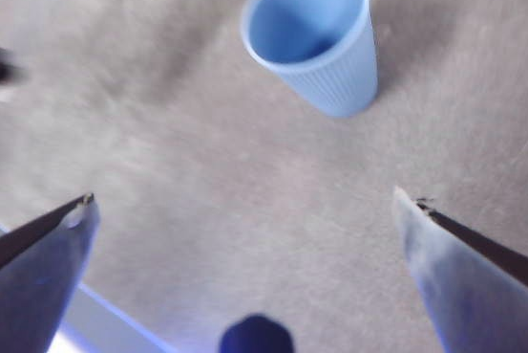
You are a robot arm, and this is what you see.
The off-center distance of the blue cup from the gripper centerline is 0.044 metres right.
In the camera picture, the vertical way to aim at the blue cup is up.
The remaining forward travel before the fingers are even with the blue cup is 0.217 metres.
